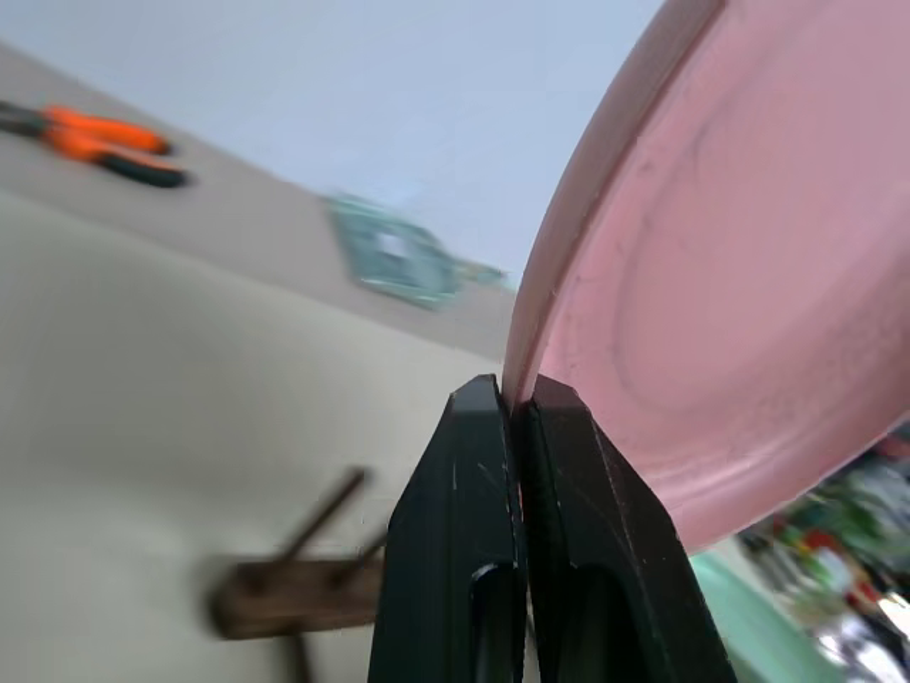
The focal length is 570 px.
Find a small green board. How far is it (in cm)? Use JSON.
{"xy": [398, 258], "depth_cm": 56.3}
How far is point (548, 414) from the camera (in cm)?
7.7
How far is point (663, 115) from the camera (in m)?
0.06
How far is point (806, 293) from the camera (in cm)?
16.2
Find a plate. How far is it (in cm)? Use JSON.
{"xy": [738, 283], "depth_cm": 13.5}
